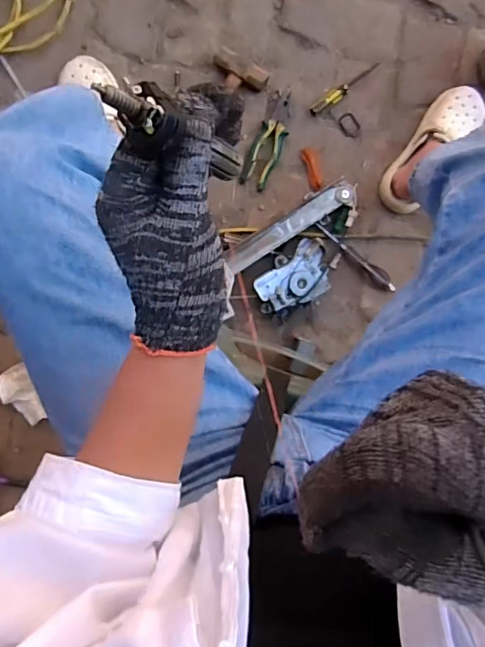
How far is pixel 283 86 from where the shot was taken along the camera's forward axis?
911 mm

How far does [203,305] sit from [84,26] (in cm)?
83.0

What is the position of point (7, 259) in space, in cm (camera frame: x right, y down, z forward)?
(-20.4, -5.7, 44.3)

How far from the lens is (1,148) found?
0.449 metres

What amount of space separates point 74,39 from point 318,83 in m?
0.448

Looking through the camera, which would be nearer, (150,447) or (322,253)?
(150,447)

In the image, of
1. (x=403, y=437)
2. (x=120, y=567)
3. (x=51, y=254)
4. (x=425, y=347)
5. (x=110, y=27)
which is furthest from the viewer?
(x=110, y=27)

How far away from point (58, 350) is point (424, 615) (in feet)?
1.167

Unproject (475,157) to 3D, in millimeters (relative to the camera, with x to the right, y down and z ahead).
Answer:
(283, -201, 587)

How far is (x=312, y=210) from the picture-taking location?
2.931 feet

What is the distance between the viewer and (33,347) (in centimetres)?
47.5

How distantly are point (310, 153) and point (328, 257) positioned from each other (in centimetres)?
20.0

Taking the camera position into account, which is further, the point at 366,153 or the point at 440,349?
the point at 366,153

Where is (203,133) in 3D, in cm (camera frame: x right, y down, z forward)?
(-2.1, -9.9, 25.8)

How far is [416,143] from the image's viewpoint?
0.854 metres

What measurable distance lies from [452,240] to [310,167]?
442mm

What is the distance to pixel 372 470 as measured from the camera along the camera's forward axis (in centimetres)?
16.8

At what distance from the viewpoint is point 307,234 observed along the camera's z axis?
0.888 m

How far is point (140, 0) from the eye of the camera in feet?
2.894

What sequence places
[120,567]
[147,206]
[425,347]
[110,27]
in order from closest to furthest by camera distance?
[147,206] → [120,567] → [425,347] → [110,27]

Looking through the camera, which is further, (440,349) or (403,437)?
(440,349)

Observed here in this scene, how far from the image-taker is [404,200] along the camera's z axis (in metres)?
0.868

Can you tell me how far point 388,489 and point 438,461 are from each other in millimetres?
19
